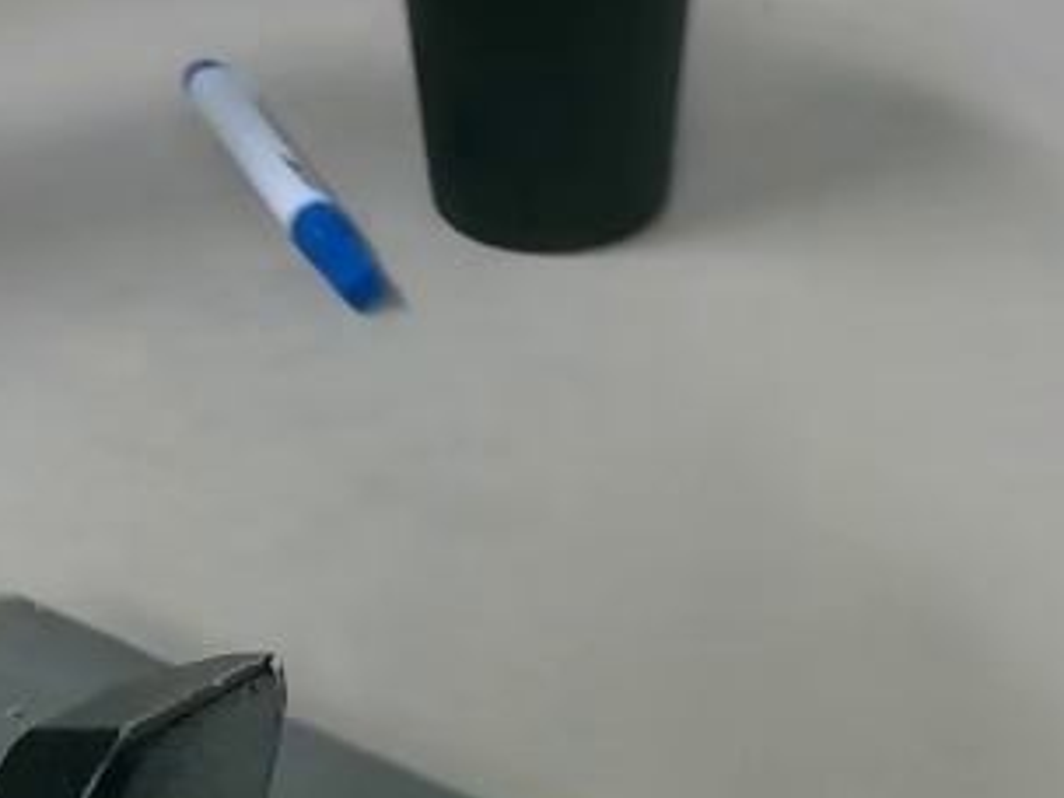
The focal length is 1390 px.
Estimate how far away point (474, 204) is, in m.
0.311
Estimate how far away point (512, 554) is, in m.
0.239
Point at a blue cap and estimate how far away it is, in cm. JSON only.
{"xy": [327, 236], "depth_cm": 29.4}
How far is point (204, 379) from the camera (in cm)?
27.7
